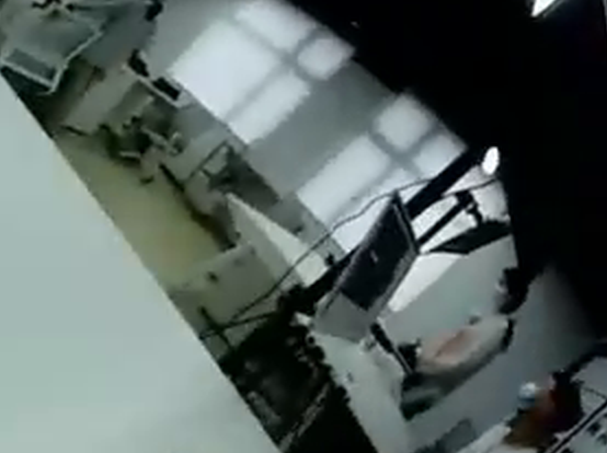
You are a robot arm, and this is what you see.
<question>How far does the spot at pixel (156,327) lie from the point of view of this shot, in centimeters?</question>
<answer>Somewhere near 53.4 centimeters.</answer>
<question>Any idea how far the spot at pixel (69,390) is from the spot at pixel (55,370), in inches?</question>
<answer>Somewhere around 0.8 inches.</answer>
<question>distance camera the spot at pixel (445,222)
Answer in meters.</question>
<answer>That's 1.723 meters.</answer>
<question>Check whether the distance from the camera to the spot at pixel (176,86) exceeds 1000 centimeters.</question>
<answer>no</answer>
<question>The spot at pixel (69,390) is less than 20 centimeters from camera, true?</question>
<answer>no</answer>
